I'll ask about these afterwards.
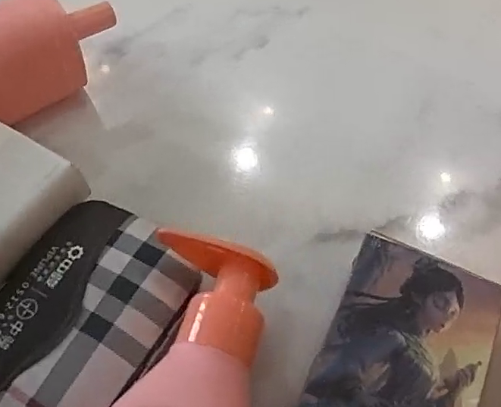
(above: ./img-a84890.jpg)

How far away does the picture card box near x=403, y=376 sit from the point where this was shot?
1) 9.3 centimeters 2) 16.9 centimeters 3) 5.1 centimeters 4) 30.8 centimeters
2)
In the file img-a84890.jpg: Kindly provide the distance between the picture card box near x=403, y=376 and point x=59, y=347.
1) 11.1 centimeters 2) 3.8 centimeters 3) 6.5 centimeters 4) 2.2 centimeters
1)
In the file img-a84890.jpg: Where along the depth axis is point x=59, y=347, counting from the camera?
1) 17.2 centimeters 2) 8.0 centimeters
1)
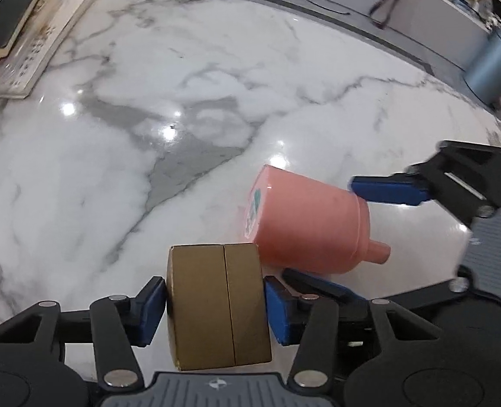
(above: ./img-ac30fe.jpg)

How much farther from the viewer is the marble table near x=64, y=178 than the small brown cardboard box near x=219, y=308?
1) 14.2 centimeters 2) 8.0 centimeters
2)
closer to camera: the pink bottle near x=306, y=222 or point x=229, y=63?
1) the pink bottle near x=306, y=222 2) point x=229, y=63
1)
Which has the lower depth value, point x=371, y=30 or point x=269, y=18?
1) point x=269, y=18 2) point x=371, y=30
1)
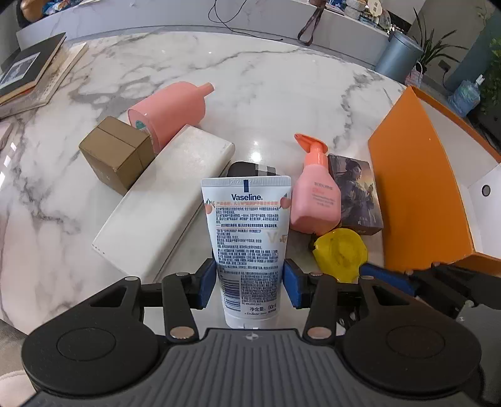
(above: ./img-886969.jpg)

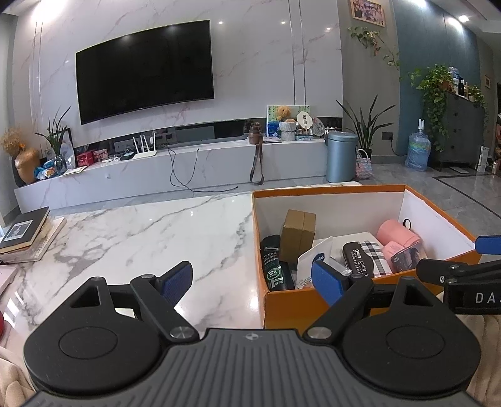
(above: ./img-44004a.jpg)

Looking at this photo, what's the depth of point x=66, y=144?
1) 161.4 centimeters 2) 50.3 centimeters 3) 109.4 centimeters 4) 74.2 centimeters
1)
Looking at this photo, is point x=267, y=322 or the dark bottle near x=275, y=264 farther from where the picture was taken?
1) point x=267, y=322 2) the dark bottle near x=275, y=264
2)
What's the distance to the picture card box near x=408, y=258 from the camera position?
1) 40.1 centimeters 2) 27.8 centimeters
2)
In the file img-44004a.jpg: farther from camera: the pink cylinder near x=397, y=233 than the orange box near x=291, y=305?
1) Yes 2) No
1)
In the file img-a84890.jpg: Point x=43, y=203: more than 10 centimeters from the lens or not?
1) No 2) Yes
2)
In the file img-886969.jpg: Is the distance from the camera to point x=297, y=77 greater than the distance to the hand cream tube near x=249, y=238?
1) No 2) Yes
2)
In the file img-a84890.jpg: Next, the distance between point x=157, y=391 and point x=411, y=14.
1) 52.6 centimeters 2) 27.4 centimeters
2)
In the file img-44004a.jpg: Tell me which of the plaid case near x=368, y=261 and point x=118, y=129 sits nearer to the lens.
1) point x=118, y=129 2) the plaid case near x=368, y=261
2)
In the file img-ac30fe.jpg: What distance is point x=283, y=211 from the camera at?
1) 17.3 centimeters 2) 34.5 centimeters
1)
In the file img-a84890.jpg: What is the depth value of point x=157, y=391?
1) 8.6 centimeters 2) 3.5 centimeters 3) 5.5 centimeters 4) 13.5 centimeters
4)
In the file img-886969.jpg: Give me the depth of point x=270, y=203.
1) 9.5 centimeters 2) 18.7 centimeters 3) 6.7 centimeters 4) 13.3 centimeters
4)
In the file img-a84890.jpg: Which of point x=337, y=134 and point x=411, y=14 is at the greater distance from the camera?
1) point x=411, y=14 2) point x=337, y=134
1)
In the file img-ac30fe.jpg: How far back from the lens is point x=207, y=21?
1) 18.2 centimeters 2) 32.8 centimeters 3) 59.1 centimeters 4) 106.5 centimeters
2)
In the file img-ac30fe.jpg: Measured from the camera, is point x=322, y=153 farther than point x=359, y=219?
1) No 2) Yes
2)
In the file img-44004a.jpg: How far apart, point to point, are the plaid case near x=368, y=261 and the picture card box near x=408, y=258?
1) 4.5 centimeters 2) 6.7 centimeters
2)
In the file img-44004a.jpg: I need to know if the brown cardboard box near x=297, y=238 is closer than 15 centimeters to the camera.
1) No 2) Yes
1)
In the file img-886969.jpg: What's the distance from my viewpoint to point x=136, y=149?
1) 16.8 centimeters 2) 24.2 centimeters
1)
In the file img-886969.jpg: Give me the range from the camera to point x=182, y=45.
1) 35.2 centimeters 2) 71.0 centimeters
1)
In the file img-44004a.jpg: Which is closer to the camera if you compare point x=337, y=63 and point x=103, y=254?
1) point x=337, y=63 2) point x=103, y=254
2)
